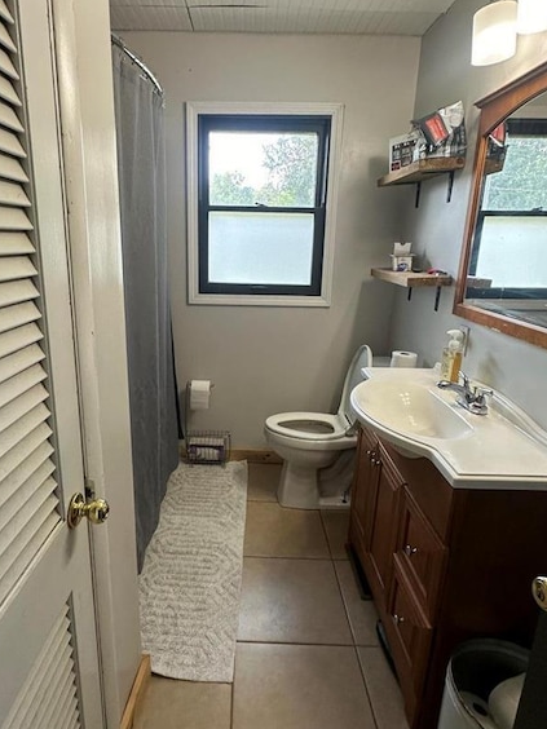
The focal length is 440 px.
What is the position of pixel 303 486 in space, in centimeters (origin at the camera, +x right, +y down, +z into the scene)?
(15, 68, 246)

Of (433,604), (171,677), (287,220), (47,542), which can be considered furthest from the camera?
(287,220)

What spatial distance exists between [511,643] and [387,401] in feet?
2.66

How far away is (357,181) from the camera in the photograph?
250 cm

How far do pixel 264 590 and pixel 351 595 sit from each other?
366mm

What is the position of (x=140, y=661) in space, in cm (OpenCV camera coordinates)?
(-44, 98, 141)

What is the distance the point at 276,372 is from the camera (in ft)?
9.09

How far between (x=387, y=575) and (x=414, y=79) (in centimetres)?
241

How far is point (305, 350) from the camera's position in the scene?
2730 millimetres

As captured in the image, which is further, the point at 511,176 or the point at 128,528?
the point at 511,176

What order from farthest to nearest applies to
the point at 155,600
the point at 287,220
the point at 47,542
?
1. the point at 287,220
2. the point at 155,600
3. the point at 47,542

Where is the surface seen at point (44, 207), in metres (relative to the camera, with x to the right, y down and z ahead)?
(-0.36, -0.25, 0.66)

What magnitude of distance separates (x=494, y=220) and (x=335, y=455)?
1321 millimetres

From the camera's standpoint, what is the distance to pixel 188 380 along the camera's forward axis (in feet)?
9.06

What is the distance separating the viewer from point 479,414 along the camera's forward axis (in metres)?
1.53

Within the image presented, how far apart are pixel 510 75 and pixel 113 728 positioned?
233 cm

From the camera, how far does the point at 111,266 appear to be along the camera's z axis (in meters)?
1.02

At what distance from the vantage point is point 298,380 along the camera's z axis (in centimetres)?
278

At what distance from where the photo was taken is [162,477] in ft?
7.40

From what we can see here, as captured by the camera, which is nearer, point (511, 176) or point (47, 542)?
point (47, 542)

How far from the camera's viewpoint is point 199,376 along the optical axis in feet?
9.06

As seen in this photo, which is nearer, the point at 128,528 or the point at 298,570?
the point at 128,528

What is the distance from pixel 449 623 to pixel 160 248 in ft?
6.12
